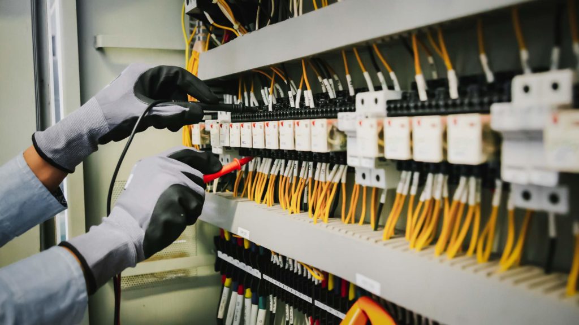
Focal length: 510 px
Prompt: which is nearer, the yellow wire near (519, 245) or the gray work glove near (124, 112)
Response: The yellow wire

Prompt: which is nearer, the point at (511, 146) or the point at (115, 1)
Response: The point at (511, 146)

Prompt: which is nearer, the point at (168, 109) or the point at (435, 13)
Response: The point at (435, 13)

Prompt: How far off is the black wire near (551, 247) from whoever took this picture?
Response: 14.9 inches

